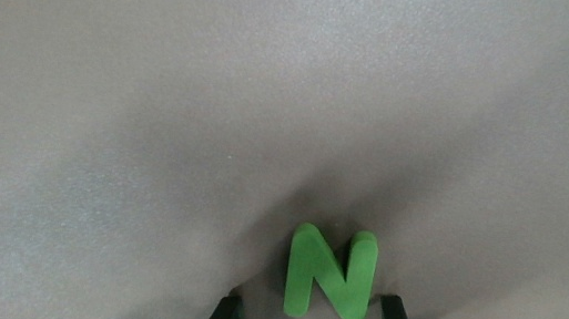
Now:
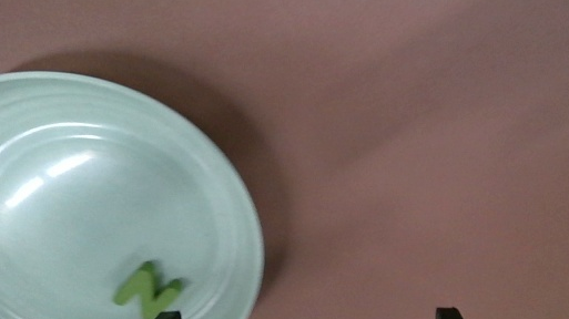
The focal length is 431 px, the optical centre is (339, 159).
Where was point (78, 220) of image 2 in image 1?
out of view
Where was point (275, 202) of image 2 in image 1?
out of view
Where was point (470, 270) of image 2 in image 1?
out of view
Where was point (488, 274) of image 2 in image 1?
out of view
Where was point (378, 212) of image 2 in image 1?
out of view
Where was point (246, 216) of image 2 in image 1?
out of view
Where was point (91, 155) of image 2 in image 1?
out of view
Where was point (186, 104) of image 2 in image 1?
out of view
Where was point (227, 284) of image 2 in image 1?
out of view
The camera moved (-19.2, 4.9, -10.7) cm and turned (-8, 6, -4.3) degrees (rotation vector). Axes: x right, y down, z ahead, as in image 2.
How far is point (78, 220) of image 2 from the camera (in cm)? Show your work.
Same point in image 1: out of view, so can't triangulate
Depth by eye: about 24.8 cm
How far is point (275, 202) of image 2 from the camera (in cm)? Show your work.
Same point in image 1: out of view, so can't triangulate
Depth by eye: about 26.2 cm
